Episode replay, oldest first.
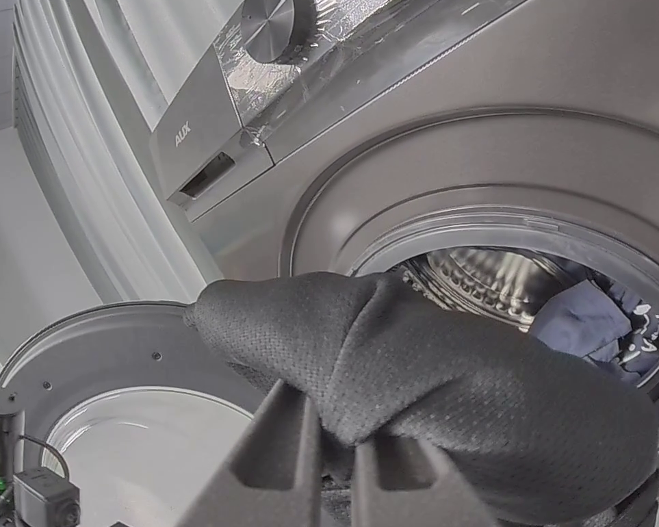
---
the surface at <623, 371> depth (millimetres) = 356
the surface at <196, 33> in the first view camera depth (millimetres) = 935
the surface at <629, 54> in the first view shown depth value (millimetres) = 111
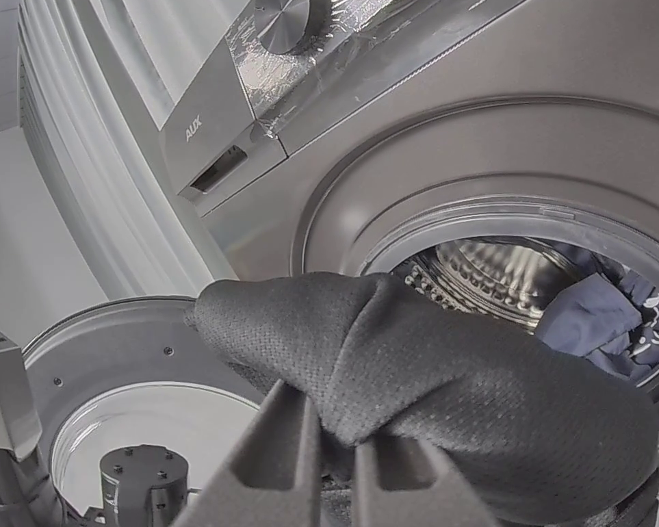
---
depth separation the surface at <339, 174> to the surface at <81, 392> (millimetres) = 60
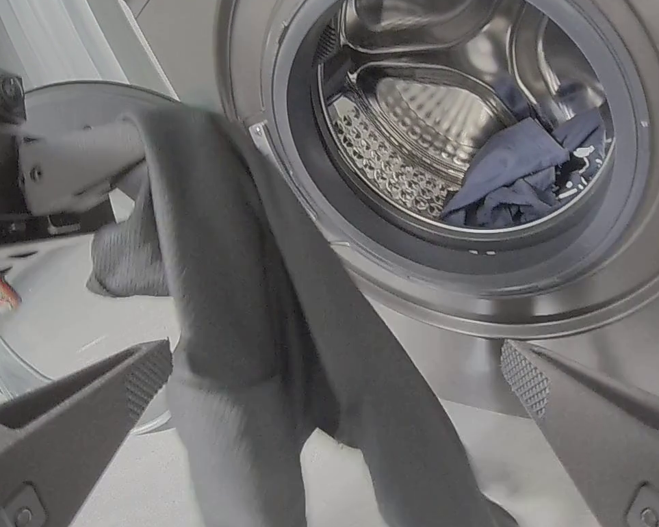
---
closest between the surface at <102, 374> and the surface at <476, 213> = surface at <102, 374>
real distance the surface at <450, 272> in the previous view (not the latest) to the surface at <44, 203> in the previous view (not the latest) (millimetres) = 4103
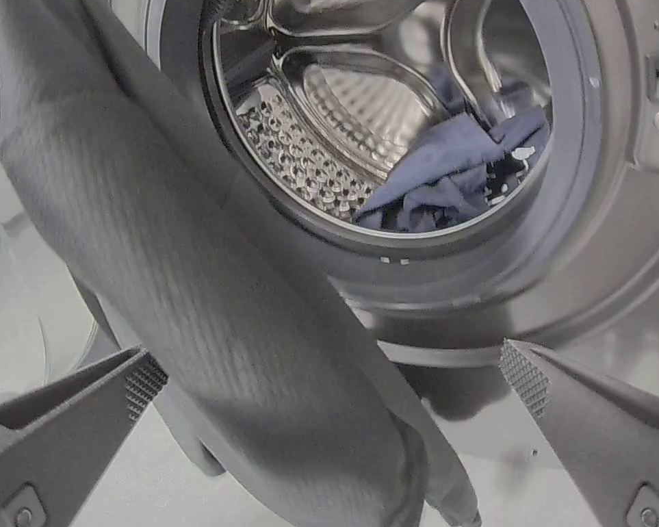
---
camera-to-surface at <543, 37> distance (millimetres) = 114
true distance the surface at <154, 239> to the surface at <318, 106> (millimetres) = 520
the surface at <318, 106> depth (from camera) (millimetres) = 533
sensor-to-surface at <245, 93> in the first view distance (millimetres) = 247
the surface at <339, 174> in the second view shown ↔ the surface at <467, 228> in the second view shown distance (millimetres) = 104
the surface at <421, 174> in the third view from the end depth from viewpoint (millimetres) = 229
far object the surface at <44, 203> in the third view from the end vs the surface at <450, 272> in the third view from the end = surface at <44, 203> in the third view from the end
